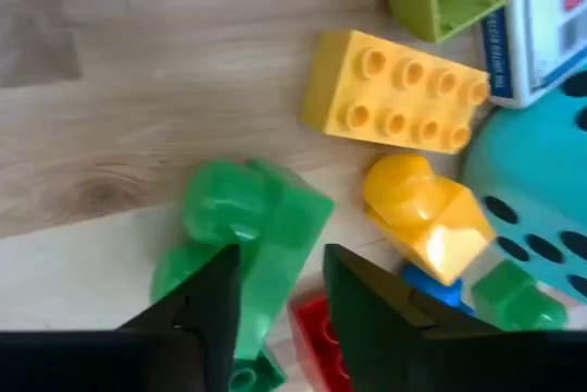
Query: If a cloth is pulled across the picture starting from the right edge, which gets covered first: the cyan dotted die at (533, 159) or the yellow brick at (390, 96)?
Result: the cyan dotted die
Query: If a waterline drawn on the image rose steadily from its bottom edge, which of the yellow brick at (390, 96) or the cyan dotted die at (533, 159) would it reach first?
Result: the cyan dotted die
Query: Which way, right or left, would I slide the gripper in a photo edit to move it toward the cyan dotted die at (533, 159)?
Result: right
